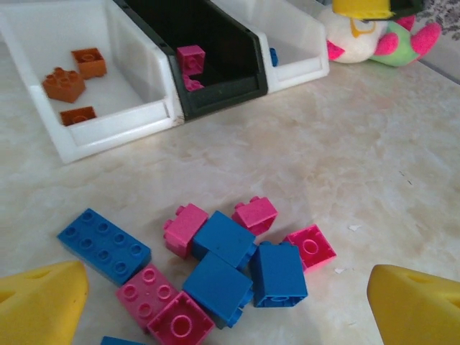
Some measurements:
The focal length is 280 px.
Reading the picture like a line of English text, which of the blue brick at (221, 236) or the blue block at (116, 254) would you reach first?

the blue block

Nudge the blue block at (116, 254) a little leftward in the picture: are the blue brick at (221, 236) and the blue block at (116, 254) then closer together or further apart?

further apart

